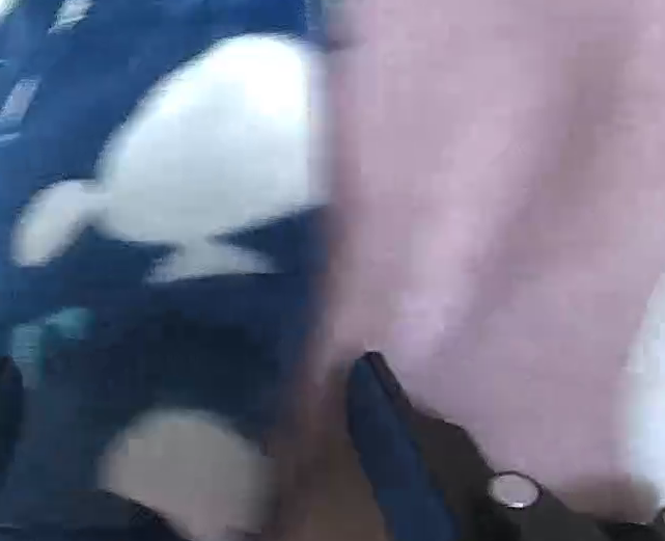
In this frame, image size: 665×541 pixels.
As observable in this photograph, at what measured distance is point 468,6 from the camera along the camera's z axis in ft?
0.46

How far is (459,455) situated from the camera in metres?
0.09

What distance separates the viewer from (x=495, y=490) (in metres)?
0.08

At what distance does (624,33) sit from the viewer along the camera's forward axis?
0.12m

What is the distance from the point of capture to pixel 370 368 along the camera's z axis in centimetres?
11.0
